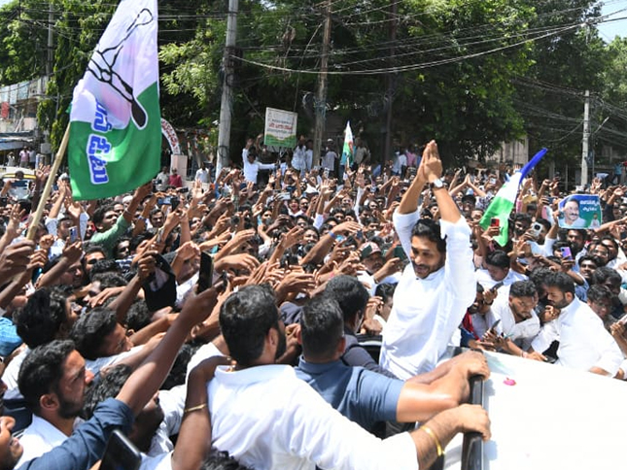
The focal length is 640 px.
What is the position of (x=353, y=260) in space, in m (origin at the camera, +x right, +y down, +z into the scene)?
(0.30, 0.20, 5.02)

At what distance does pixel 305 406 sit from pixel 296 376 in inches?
6.4

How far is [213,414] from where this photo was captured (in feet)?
7.00

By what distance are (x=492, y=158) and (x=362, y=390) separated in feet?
121

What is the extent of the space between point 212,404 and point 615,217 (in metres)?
12.1

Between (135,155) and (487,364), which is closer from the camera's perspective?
(487,364)

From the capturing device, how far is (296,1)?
21.3 meters

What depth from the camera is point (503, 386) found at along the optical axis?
2486mm

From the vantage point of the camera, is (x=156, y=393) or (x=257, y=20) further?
(x=257, y=20)

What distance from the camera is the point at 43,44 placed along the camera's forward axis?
37970 mm

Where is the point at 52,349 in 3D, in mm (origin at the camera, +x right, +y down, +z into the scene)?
(-976, 426, 2338)

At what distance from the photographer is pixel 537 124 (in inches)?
1377

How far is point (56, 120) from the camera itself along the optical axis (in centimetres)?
2803

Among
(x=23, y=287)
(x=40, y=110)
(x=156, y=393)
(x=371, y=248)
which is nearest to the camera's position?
(x=156, y=393)

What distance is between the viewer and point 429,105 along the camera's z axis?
2434cm

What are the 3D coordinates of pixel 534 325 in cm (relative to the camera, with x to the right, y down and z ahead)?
(174, 72, 524)

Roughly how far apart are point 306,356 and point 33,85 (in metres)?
44.7

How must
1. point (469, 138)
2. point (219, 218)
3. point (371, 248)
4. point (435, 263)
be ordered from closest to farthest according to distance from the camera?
1. point (435, 263)
2. point (371, 248)
3. point (219, 218)
4. point (469, 138)

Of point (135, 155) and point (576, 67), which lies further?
point (576, 67)

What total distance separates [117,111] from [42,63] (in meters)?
41.2

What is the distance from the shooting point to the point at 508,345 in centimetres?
472

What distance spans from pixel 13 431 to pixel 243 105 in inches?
832

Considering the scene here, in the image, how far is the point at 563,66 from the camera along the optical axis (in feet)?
115
